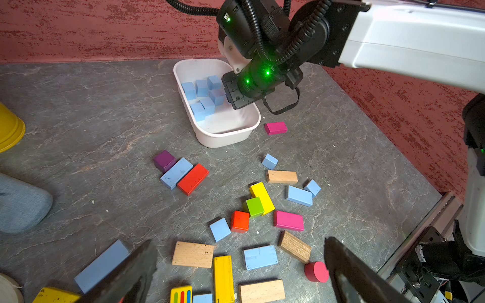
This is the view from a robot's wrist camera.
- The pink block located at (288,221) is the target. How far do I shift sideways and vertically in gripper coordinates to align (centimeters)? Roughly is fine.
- right 10 cm / down 19 cm
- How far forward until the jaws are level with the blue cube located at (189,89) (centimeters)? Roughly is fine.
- 40 cm
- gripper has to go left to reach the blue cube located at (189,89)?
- yep
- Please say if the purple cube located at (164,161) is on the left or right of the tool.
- left
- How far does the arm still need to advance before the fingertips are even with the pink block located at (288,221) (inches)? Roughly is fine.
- 7 in
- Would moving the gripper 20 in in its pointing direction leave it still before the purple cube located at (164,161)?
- nope
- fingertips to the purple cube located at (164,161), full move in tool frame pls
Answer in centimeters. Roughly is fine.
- left 15 cm / down 8 cm / forward 22 cm
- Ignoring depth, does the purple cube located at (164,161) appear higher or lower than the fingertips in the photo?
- higher
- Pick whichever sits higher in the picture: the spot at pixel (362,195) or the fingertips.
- the spot at pixel (362,195)
